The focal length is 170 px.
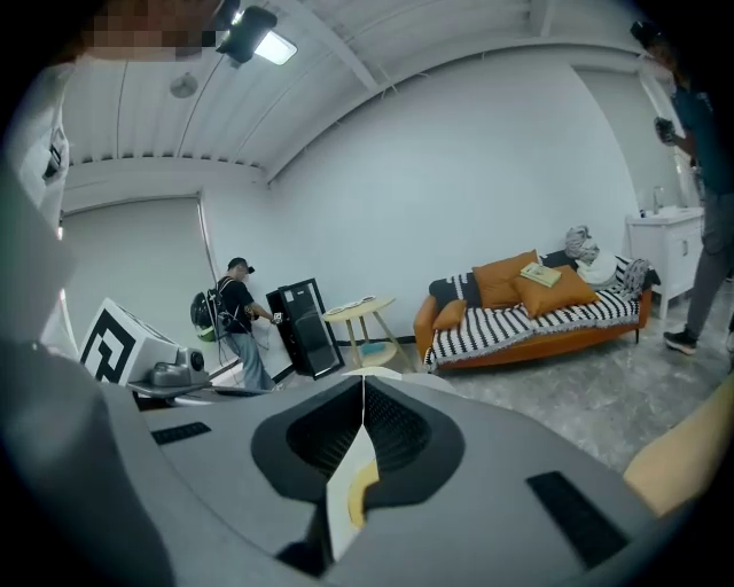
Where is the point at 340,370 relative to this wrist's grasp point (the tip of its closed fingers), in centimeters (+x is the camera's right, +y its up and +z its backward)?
(-28.3, -83.6, -173.7)

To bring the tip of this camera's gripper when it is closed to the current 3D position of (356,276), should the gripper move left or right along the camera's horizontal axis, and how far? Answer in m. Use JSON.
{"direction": "left", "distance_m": 0.108}

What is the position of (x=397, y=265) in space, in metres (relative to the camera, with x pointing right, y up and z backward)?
(0.322, 0.270, -1.760)

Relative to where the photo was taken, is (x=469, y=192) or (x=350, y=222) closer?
(x=469, y=192)

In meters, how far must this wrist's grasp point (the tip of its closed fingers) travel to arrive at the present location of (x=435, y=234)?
1.657

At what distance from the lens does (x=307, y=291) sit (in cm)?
178.7

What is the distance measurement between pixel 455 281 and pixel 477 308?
1.057 feet

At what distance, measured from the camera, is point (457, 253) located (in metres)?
1.466

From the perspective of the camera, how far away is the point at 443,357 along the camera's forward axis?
3.426ft

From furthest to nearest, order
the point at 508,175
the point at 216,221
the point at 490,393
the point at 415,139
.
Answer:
the point at 216,221 → the point at 415,139 → the point at 508,175 → the point at 490,393

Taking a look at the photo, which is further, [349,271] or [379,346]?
[349,271]

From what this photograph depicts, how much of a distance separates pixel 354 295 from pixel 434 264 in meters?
0.975

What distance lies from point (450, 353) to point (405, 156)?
176.6cm

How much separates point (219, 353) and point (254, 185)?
2275 mm

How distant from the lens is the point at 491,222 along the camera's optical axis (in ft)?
4.118

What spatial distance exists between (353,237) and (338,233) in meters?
0.210

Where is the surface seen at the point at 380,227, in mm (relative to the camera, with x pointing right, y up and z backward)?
(147, 664, -1738)

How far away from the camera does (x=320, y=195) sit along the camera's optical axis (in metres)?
1.954

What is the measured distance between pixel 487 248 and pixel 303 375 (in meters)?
2.371

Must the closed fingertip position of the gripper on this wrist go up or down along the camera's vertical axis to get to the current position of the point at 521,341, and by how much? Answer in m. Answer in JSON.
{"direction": "down", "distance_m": 0.234}

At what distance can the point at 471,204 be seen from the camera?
1294 millimetres

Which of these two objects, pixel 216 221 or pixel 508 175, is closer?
pixel 508 175

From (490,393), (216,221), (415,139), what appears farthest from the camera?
(216,221)

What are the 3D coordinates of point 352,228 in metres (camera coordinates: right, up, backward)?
(-0.149, 0.703, -1.877)

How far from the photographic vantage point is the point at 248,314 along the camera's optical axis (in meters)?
1.456

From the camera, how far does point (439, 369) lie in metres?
1.287

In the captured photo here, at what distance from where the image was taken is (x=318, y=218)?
2.048 metres
